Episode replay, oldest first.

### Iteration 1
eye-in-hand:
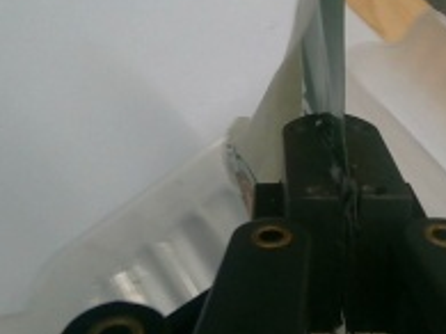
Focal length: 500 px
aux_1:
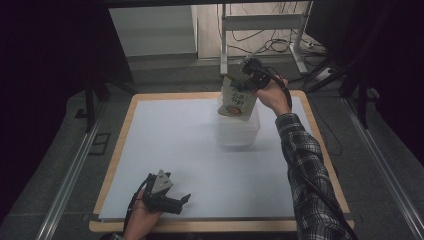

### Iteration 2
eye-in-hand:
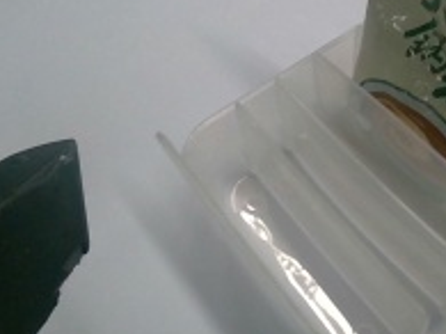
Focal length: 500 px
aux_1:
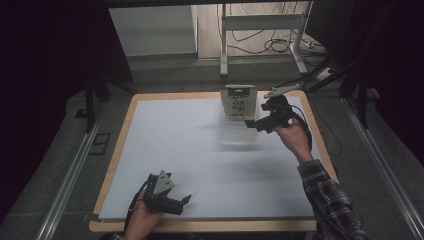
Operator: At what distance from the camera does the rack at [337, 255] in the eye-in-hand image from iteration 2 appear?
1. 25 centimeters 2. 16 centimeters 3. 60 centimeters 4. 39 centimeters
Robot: 1
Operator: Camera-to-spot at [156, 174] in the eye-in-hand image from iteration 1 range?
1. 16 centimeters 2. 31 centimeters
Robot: 2
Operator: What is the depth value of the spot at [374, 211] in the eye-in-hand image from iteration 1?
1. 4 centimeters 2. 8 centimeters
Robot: 2
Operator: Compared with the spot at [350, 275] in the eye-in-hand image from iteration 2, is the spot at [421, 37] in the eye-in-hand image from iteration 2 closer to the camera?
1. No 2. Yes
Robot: 2
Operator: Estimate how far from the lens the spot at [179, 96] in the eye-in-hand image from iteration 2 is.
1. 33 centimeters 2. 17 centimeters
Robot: 1
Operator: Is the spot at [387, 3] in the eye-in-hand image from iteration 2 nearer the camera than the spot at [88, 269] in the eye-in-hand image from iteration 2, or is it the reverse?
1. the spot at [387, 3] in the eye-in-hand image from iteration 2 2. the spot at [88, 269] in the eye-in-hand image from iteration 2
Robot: 1
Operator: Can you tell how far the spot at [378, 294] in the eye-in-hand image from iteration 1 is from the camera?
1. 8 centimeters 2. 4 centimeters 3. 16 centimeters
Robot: 1
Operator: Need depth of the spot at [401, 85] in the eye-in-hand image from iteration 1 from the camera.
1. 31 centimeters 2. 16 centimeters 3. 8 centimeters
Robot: 1
